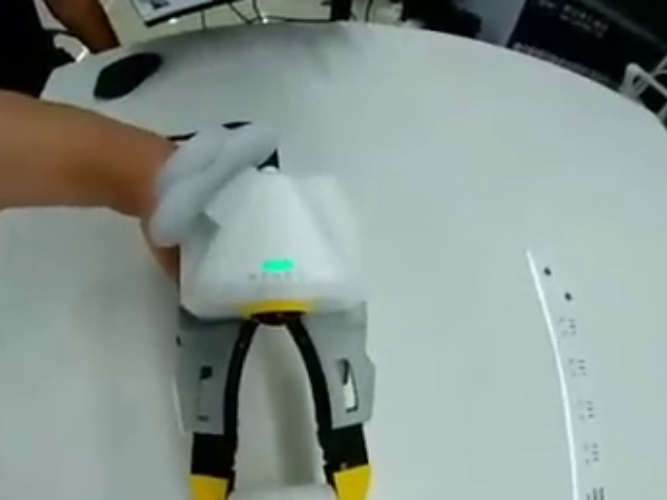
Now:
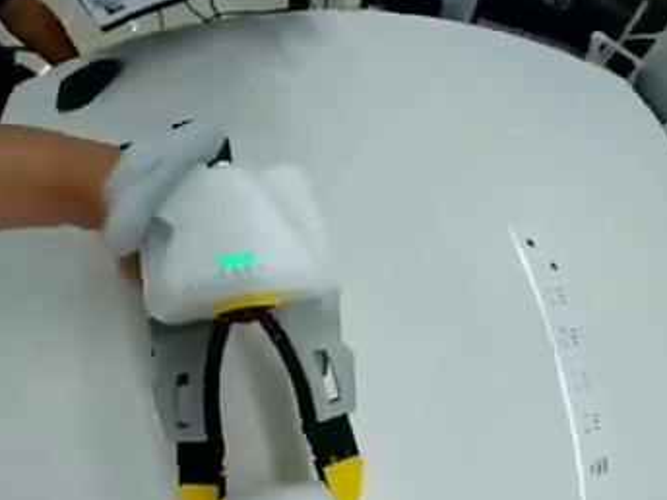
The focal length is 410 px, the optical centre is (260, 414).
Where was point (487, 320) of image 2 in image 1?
[501, 343]
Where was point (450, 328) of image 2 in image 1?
[465, 348]
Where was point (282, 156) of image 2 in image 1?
[316, 164]
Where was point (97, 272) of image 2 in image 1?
[129, 258]
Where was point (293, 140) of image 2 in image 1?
[329, 150]
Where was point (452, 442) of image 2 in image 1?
[457, 458]
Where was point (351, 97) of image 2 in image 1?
[388, 113]
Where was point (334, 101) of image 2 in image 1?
[371, 115]
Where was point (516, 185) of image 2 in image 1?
[540, 214]
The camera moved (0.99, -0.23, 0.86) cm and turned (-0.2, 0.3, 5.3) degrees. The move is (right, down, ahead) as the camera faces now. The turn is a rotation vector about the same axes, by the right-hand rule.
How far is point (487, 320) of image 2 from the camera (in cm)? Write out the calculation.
Match in image 1: (501, 343)
Lens distortion: too large to triangulate
Depth ≈ 32.1 cm
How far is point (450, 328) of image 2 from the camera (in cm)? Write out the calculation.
Match in image 1: (465, 348)
Lens distortion: too large to triangulate
Depth ≈ 32.1 cm
